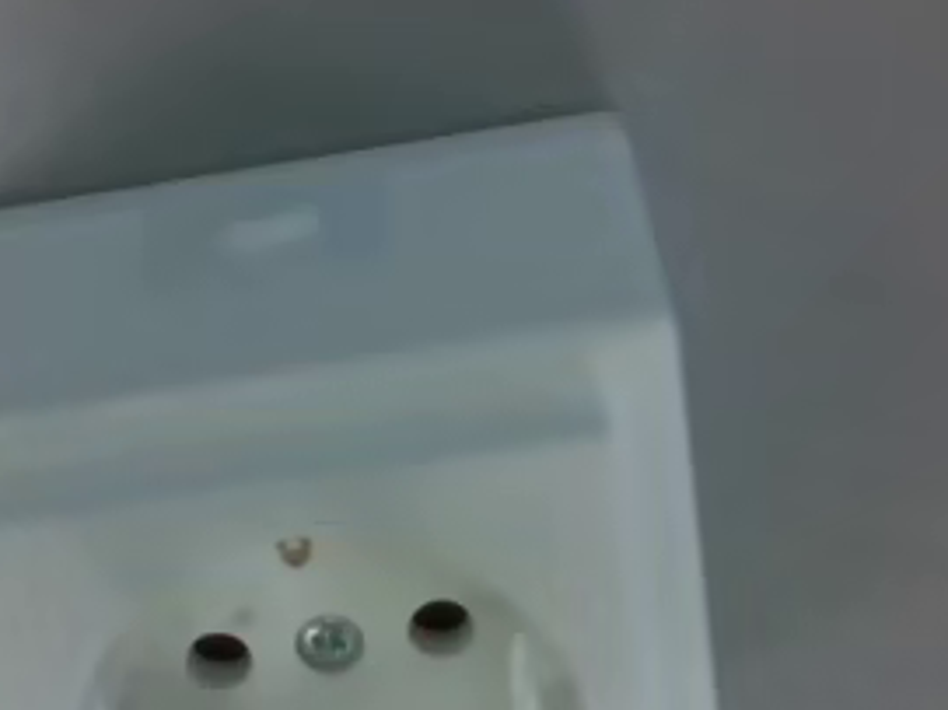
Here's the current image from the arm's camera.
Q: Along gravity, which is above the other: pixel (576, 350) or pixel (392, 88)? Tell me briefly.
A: Pixel (576, 350) is higher.
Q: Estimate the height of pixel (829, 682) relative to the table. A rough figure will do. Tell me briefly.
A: It's 0 centimetres up.
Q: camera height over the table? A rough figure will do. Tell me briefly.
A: The camera is at 18 centimetres.
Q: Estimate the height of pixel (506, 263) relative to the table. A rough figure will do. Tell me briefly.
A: It's 3 centimetres up.
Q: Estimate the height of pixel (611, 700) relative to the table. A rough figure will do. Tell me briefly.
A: Its height is 5 centimetres.
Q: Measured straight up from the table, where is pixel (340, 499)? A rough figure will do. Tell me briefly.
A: It's 5 centimetres up.
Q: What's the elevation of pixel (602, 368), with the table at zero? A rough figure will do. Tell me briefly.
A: Its height is 5 centimetres.
